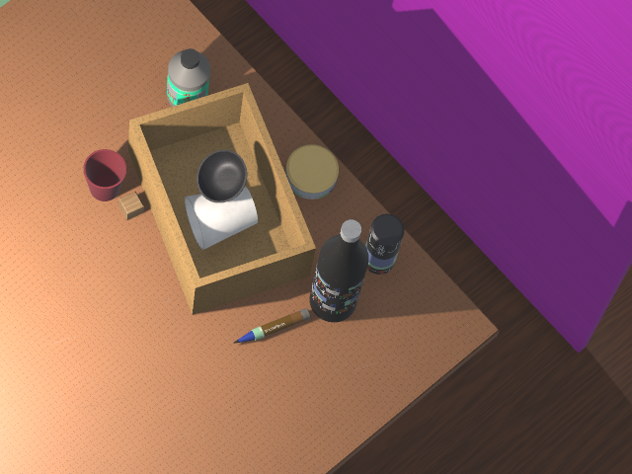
**Question:** Would the can at pixel x=384, y=243 be more than 2 m from the camera in this shot?
A. No
B. Yes
**Answer:** B

**Question:** How far away does the cup at pixel x=105, y=174 sit from the point where this was shot?
A. 12.86 m
B. 4.04 m
C. 7.21 m
D. 2.27 m
**Answer:** B

**Question:** Tell me the distance from the viewpoint to the bottle at pixel x=188, y=77.
A. 19.27 m
B. 6.76 m
C. 4.00 m
D. 11.41 m
**Answer:** C

**Question:** How much distance separates the camera from the spot at pixel x=491, y=288?
A. 4.82 m
B. 23.36 m
C. 13.81 m
D. 8.16 m
**Answer:** A

**Question:** nearer the camera? the spot at pixel x=259, y=68 or the spot at pixel x=205, y=278
A. the spot at pixel x=205, y=278
B. the spot at pixel x=259, y=68
**Answer:** A

**Question:** Give the depth of the spot at pixel x=433, y=396 relative to the camera.
A. 14.49 m
B. 25.36 m
C. 4.73 m
D. 8.28 m
**Answer:** C

